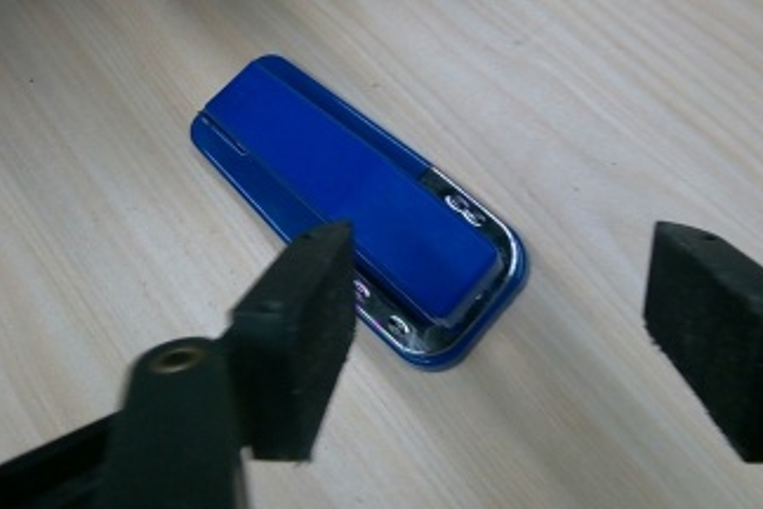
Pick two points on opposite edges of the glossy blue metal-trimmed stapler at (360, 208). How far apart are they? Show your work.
Real size ≈ 13.1 cm
Opposite edges: (223, 88), (491, 322)
Size in pixels = √((491 − 223)² + (322 − 88)²) = 356 px
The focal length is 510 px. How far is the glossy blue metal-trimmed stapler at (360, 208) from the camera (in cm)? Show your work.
Depth = focal length × real size ÷ size in pixels = 510 × 13.1 ÷ 356 = 18.8 cm
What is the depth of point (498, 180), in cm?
19.1
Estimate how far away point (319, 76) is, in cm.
20.7
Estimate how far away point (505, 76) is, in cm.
20.3
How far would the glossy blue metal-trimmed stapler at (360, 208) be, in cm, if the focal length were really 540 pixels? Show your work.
Depth = focal length × real size ÷ size in pixels = 540 × 13.1 ÷ 356 = 19.9 cm
